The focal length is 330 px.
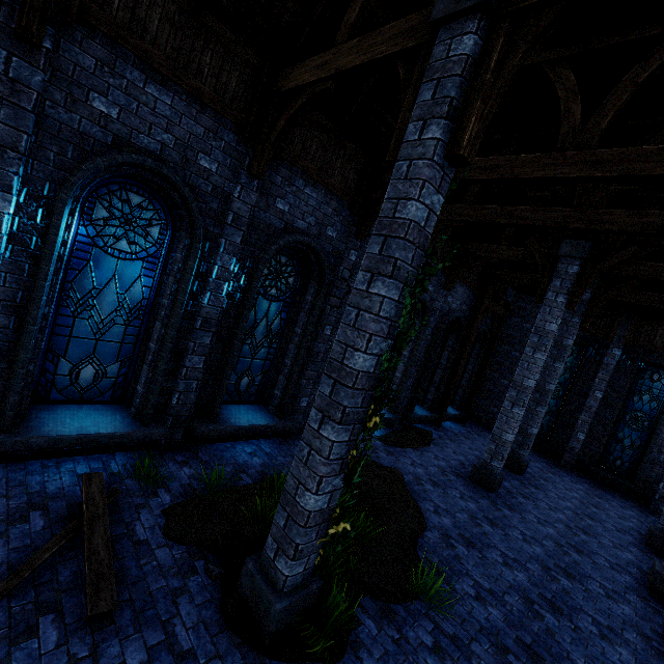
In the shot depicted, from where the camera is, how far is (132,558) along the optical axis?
3971 millimetres

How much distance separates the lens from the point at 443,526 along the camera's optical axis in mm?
6863

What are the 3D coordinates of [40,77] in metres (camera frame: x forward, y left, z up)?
(3.85, 3.37, 2.95)

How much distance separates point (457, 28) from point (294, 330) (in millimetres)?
5848

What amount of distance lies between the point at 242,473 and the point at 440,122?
20.7 ft

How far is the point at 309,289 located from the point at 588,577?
837 cm

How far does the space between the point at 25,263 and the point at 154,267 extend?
168 cm

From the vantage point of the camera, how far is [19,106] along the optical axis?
380 cm

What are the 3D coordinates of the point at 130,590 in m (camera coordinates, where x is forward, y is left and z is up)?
(3.61, 2.19, -2.81)

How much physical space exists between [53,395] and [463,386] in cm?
1511

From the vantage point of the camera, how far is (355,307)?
11.5 feet

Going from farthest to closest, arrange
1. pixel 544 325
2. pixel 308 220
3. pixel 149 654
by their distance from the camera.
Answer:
pixel 544 325 > pixel 308 220 > pixel 149 654

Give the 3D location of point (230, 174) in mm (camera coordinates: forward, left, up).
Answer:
(5684, 1732, 2691)

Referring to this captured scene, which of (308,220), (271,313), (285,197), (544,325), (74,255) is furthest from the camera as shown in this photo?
(544,325)

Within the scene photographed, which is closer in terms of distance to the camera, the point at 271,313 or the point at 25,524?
the point at 25,524

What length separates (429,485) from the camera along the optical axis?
28.0 ft

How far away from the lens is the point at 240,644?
344cm

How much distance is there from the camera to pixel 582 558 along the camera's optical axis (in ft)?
24.4

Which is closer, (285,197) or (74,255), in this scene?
(74,255)

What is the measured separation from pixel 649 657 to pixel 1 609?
866 centimetres

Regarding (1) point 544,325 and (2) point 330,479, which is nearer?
(2) point 330,479

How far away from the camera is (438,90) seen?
323 cm

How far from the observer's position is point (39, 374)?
5027mm
